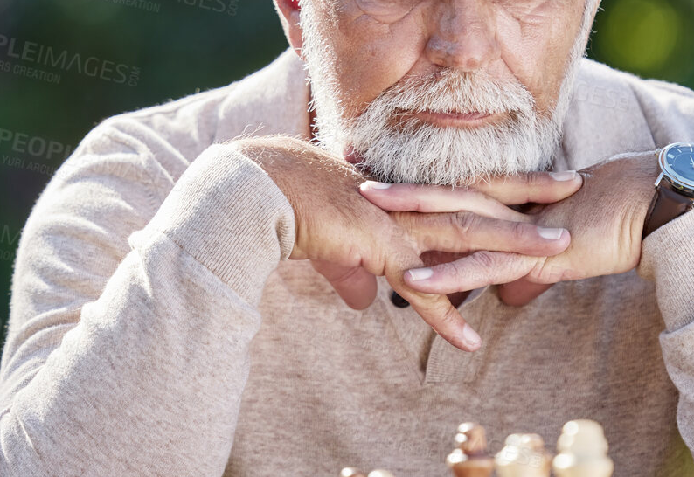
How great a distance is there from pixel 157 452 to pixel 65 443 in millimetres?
149

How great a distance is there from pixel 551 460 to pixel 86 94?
6.72 m

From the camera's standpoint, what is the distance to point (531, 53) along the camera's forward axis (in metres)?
2.80

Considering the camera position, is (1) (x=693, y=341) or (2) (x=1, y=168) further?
(2) (x=1, y=168)

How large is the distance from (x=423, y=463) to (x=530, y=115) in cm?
67

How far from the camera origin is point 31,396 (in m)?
2.57

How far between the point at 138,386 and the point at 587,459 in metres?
0.76

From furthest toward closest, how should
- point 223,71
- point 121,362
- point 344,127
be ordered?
1. point 223,71
2. point 344,127
3. point 121,362

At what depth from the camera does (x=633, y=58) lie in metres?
8.47

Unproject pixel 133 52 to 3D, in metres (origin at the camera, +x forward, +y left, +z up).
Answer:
(9.06, 1.22, 1.06)

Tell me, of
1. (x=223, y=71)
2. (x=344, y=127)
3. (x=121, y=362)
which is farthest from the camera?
(x=223, y=71)

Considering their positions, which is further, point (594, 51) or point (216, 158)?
point (594, 51)

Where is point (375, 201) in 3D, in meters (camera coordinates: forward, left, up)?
(2.64, -0.05, 0.06)

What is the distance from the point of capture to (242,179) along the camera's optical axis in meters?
2.50

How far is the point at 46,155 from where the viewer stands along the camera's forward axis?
909 centimetres

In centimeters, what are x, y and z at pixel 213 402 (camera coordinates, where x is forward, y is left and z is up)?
(245, 20, -25)

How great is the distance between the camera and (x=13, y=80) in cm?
929

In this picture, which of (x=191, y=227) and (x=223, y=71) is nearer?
(x=191, y=227)

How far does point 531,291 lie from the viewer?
2906 mm

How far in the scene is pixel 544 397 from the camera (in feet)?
9.70

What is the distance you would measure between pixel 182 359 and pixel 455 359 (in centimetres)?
69

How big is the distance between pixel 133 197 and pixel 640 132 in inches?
40.4

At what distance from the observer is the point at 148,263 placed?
246 centimetres
